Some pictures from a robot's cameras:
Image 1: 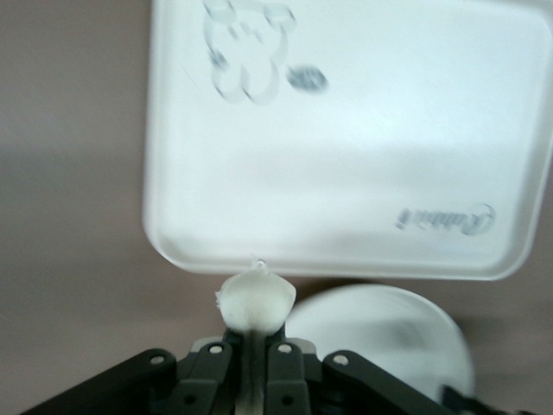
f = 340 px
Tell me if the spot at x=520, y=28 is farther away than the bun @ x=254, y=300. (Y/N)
Y

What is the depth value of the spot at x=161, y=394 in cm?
10.7 centimeters

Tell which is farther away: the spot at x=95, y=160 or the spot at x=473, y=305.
the spot at x=473, y=305

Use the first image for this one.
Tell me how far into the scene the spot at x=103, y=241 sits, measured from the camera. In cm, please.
23.4 centimeters

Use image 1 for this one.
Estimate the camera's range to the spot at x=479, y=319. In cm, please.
29.5 centimeters

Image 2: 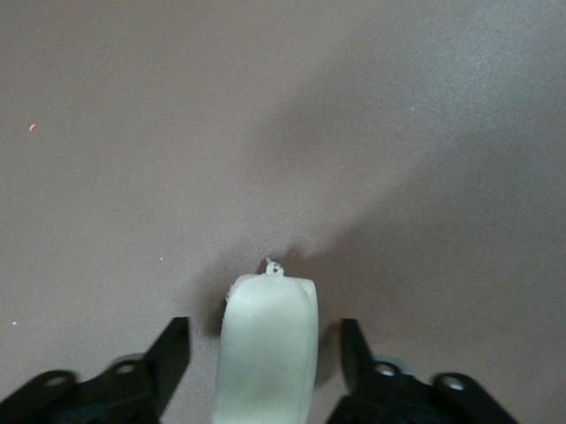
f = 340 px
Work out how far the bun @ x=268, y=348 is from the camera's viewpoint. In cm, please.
12.2 centimeters

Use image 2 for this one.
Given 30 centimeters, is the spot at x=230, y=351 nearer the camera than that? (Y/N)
Y

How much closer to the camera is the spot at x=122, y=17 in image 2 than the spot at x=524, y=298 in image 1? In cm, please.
12.8 centimeters

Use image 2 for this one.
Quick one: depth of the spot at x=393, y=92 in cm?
15.4 centimeters

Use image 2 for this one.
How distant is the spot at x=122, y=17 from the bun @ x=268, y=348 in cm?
17.3 centimeters

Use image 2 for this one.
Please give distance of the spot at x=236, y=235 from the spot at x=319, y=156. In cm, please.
5.4 centimeters

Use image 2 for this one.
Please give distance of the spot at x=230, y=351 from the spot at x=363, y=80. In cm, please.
12.8 centimeters

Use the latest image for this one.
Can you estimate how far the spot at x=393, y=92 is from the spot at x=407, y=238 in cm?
6.6 centimeters

